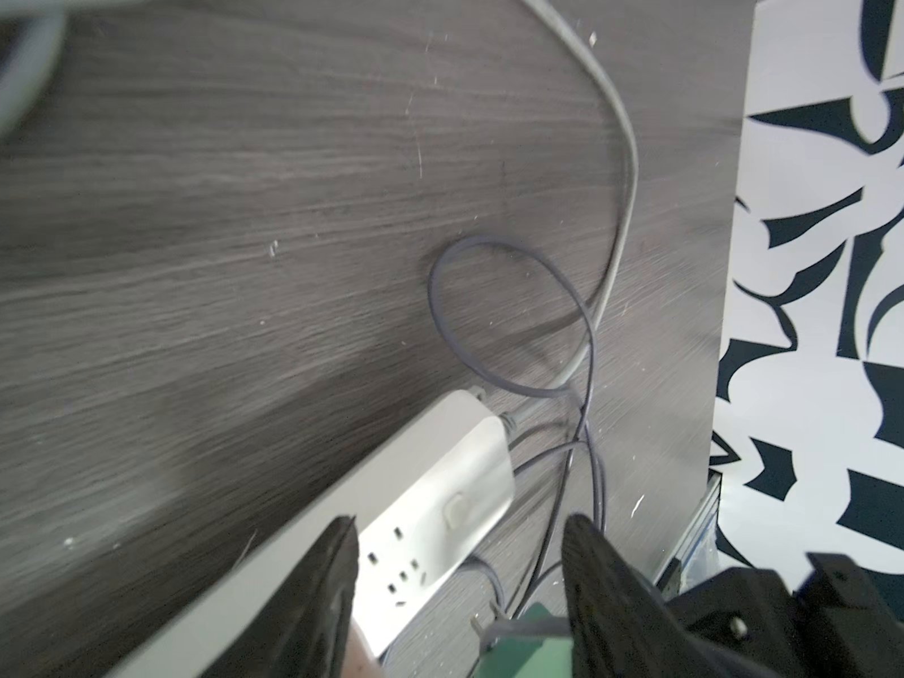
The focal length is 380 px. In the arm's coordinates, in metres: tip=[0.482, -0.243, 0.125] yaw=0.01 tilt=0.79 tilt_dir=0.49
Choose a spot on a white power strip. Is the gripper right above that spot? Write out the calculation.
White power strip: pixel (430, 490)
Where the gripper would land: (307, 425)
Error right in the picture ≈ 0.031 m
Error up in the picture ≈ -0.020 m
Picture right, in the arm's axes = (cos(yaw), sin(yaw)) = (cos(0.01), sin(0.01)) = (1.000, 0.010)
Picture up, in the arm's axes = (-sin(yaw), cos(yaw)) = (-0.010, 1.000)
Move = error right * picture right + error up * picture up = 0.031 * (1.000, 0.010) + (-0.020) * (-0.010, 1.000) = (0.031, -0.020) m
New position = tip + move = (0.482, -0.243) + (0.031, -0.020) = (0.513, -0.263) m
Distance to move = sqrt(0.031^2 + (-0.020)^2) = 0.037 m
Lined up (within 0.02 m)? 0.037 >= 0.02, so no
